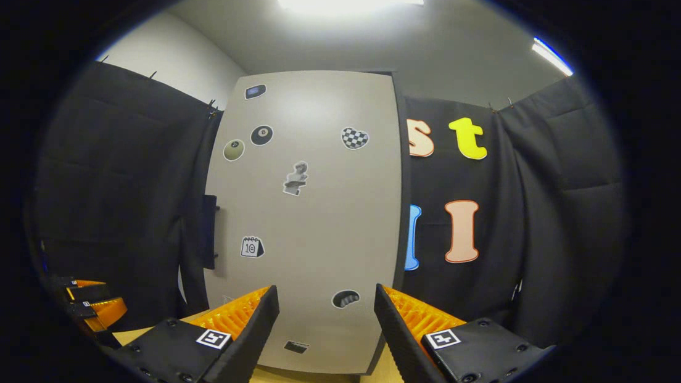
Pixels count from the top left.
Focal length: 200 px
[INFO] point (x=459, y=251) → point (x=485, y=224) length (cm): 18.9
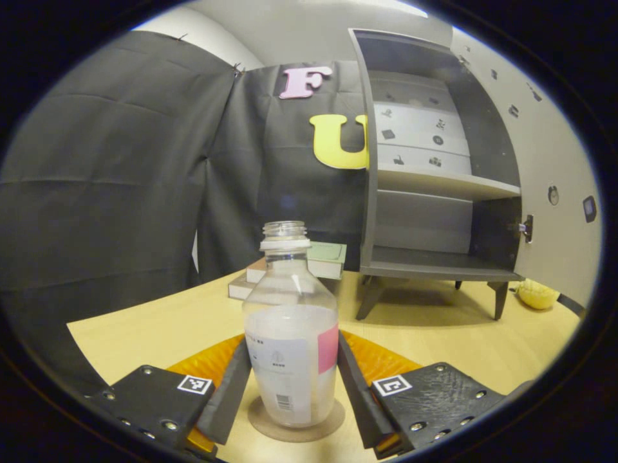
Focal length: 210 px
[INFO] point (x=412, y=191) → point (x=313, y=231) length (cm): 43.1
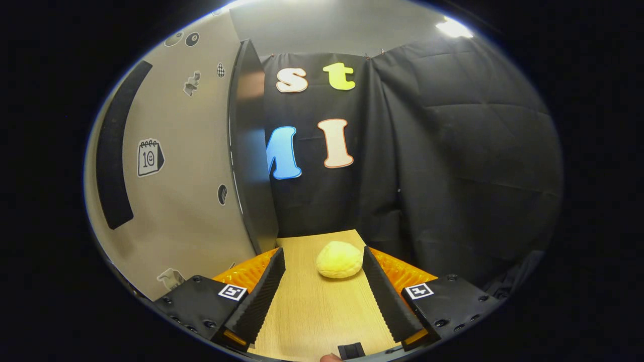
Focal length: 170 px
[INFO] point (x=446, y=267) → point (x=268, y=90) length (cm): 141.4
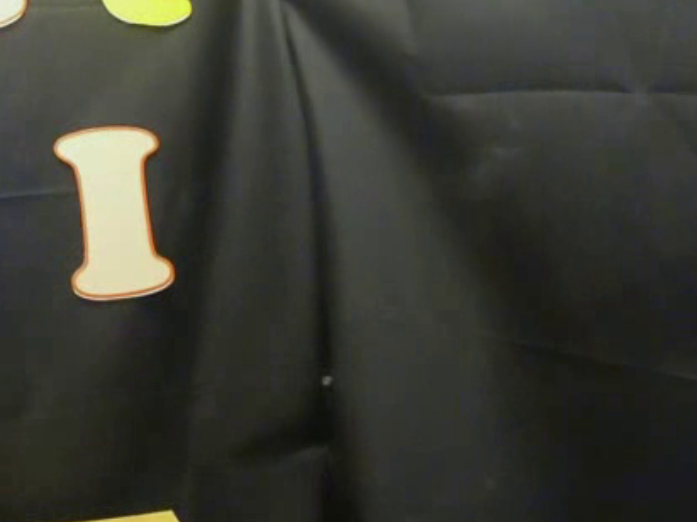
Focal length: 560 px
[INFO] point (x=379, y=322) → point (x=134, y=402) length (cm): 40.1
